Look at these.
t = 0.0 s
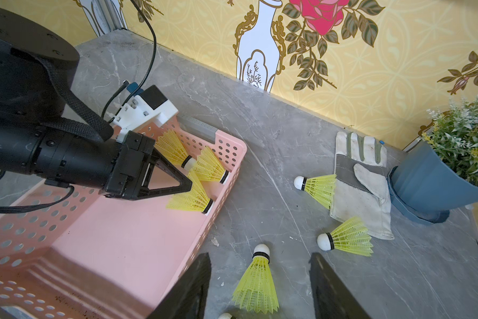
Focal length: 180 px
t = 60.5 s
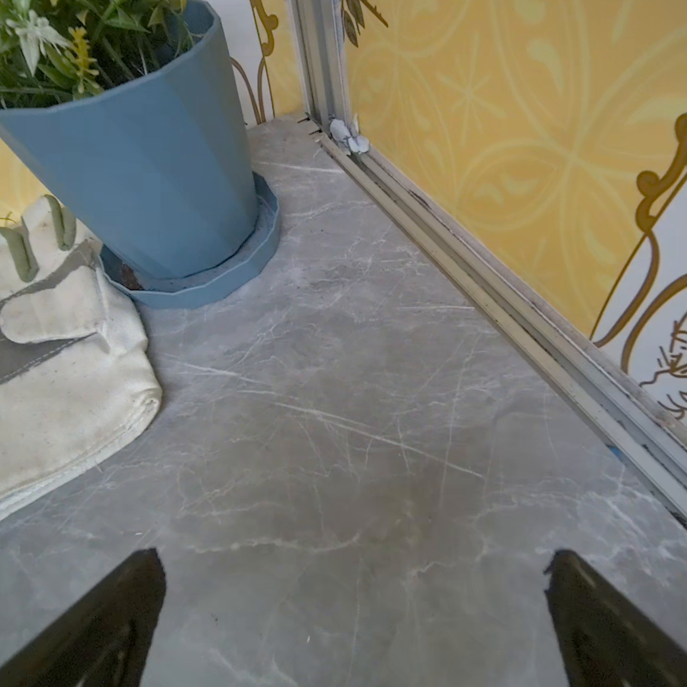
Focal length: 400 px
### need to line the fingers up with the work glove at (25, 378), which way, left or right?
left

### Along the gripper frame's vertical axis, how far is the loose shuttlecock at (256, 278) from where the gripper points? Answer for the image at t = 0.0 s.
6.5 inches down

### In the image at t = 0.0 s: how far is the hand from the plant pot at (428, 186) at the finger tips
approximately 16.1 inches

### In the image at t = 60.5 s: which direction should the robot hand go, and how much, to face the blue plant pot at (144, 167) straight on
4.3 inches to the left, then 2.8 inches up

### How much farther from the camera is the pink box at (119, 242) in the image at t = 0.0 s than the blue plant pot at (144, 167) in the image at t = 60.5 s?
2.5 inches

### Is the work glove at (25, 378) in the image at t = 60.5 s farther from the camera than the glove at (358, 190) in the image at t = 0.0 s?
nope

